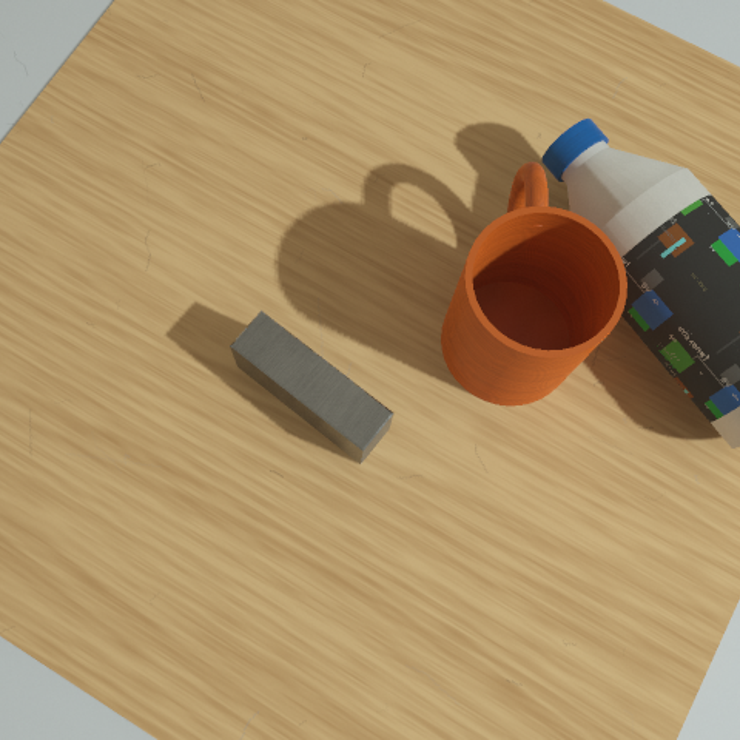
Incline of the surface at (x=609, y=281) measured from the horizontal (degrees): 90
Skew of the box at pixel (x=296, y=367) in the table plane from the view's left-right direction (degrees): 38
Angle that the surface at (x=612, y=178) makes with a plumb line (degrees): 54
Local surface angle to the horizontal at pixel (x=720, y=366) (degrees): 53
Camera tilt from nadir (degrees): 16
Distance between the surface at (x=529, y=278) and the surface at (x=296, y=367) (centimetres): 13
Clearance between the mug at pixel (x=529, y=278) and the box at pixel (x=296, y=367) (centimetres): 4
